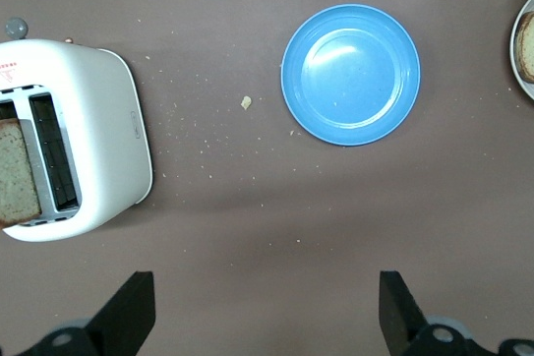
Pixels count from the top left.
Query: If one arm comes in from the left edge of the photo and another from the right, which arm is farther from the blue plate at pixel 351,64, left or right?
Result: left
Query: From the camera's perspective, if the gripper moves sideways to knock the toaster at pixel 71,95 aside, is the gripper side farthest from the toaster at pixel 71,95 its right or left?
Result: right
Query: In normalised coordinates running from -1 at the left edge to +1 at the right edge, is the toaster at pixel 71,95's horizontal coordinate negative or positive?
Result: negative
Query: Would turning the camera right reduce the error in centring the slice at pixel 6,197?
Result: no
